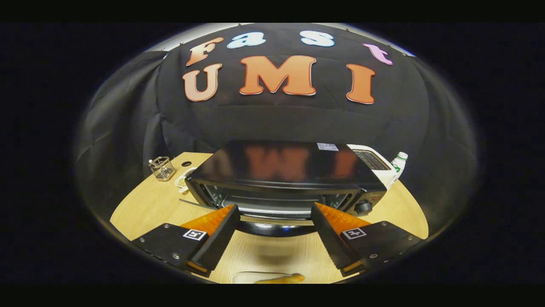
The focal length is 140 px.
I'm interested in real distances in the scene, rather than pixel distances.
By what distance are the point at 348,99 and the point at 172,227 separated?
90.0cm

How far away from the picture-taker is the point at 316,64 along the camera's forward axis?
0.58 meters

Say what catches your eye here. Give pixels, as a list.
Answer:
- wire rack (272, 204)
- control knob (363, 207)
- black toaster oven (281, 168)
- white toaster (374, 160)
- plastic bottle (398, 164)
- white plate (245, 276)

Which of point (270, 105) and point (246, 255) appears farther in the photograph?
point (270, 105)

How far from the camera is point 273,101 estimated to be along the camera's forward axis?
0.74 meters

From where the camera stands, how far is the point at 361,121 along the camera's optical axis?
0.72 meters

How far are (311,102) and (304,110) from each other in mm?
67

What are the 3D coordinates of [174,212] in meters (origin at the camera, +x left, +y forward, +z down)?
(0.311, 0.312, 0.189)

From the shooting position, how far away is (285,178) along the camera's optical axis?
22.6 centimetres

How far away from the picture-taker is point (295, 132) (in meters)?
0.82

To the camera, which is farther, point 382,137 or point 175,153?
point 175,153

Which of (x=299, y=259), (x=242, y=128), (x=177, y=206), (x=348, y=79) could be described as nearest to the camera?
(x=299, y=259)

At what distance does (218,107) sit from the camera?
31.08 inches

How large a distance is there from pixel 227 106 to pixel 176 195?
65.8 centimetres

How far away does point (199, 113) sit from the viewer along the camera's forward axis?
32.30 inches

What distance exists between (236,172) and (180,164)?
57.8 centimetres

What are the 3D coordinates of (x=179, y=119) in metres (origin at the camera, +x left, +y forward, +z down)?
(0.758, 0.859, -0.360)

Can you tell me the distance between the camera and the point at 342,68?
56.1 cm
